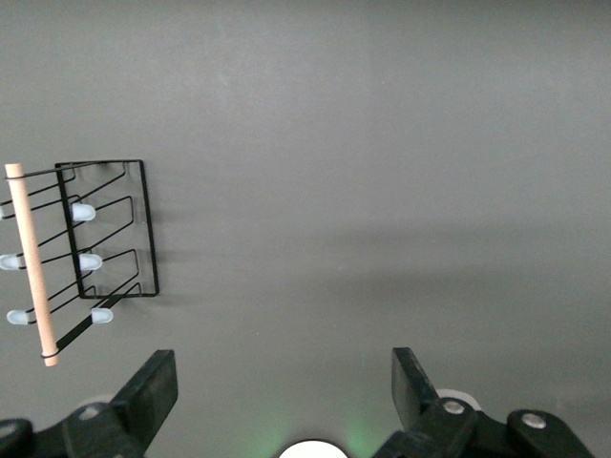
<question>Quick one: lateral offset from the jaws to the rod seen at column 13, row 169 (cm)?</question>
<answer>left 29.3 cm</answer>
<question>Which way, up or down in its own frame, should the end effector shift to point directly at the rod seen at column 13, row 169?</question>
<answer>up</answer>
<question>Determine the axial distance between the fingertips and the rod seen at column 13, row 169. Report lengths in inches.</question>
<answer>8.8 in</answer>
